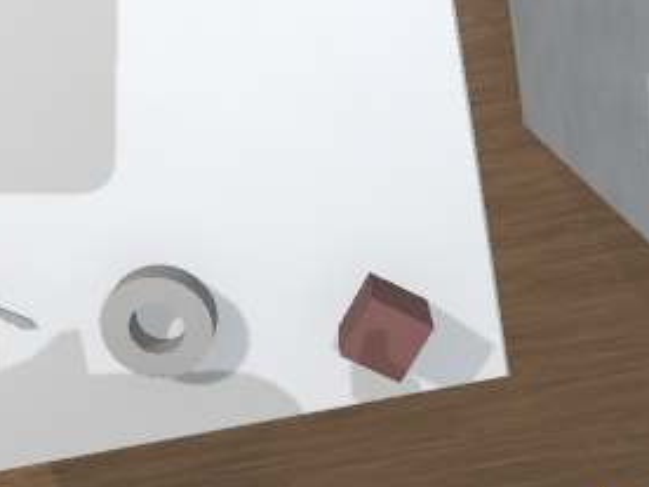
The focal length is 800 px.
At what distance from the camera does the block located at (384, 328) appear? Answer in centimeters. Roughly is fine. 44
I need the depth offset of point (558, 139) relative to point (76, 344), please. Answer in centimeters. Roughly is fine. 43
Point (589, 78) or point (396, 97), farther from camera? point (589, 78)
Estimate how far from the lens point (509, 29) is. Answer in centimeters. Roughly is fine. 107
